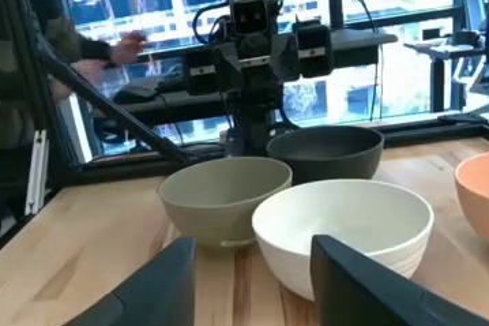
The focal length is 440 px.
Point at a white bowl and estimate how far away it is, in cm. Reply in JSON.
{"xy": [367, 212], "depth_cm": 42.8}
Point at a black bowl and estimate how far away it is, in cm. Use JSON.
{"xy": [352, 161], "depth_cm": 51.8}
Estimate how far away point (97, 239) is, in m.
0.581
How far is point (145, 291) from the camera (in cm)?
7.6
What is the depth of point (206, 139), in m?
0.936
